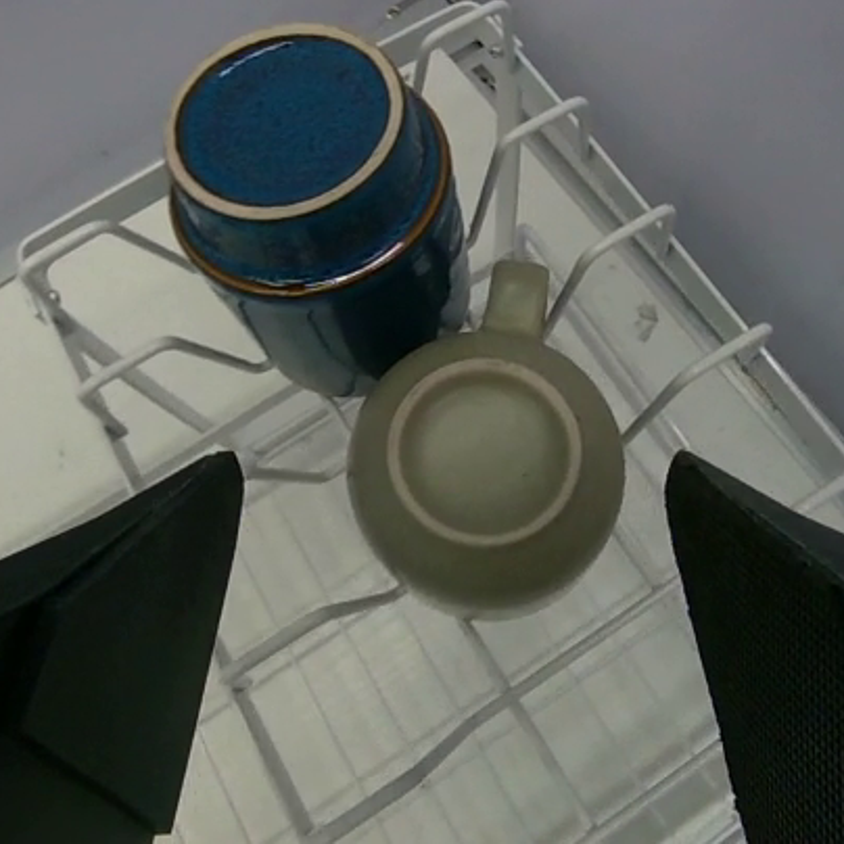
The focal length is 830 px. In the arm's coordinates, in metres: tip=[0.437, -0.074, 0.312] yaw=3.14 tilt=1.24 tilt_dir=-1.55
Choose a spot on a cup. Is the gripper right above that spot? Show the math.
Cup: at (487, 448)
Where the gripper would land: (456, 478)
Offset right in the image ≈ 0.006 m
Offset up in the image ≈ 0.006 m
Image right, in the arm's axes = (cos(yaw), sin(yaw)) = (cos(3.14), sin(3.14)) = (-1.000, 0.002)
Image up, in the arm's axes = (-sin(yaw), cos(yaw)) = (-0.002, -1.000)
Move = offset right * image right + offset up * image up = 0.006 * (-1.000, 0.002) + 0.006 * (-0.002, -1.000) = (-0.006, -0.006) m
New position = tip + move = (0.437, -0.074) + (-0.006, -0.006) = (0.431, -0.080) m
Length of the move = sqrt((-0.006)^2 + (-0.006)^2) = 0.008 m
Lined up (within 0.02 m)? 0.008 < 0.02, so yes
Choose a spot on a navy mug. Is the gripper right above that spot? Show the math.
Navy mug: at (316, 212)
Where the gripper would land: (456, 478)
Offset right in the image ≈ -0.025 m
Offset up in the image ≈ 0.045 m
Image right, in the arm's axes = (cos(yaw), sin(yaw)) = (cos(3.14), sin(3.14)) = (-1.000, 0.002)
Image up, in the arm's axes = (-sin(yaw), cos(yaw)) = (-0.002, -1.000)
Move = offset right * image right + offset up * image up = -0.025 * (-1.000, 0.002) + 0.045 * (-0.002, -1.000) = (0.025, -0.045) m
New position = tip + move = (0.437, -0.074) + (0.025, -0.045) = (0.462, -0.119) m
Length of the move = sqrt(0.025^2 + (-0.045)^2) = 0.051 m
Lined up (within 0.02 m)? 0.051 >= 0.02, so no
